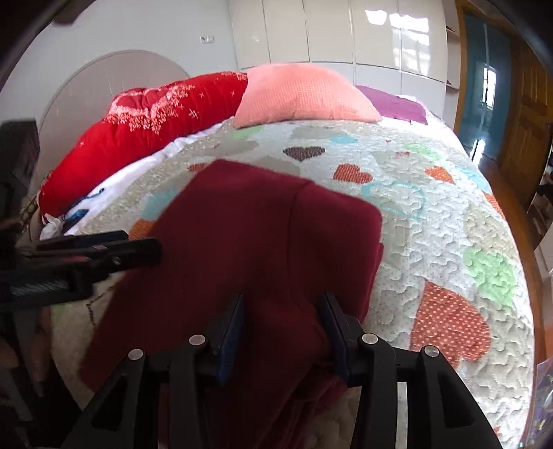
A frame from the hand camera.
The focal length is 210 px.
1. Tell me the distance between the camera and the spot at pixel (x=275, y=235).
About 5.5 inches.
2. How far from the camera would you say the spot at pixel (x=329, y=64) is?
About 53.4 inches.
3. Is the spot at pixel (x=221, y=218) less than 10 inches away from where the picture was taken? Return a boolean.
True
